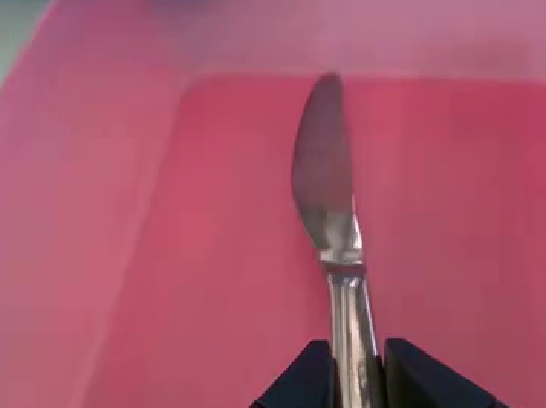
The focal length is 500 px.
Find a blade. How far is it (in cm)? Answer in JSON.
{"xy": [321, 182], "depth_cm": 15.1}
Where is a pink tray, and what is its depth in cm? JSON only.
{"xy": [100, 304], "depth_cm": 16.4}
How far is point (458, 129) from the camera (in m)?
0.19
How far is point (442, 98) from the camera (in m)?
0.20
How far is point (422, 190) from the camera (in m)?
0.18
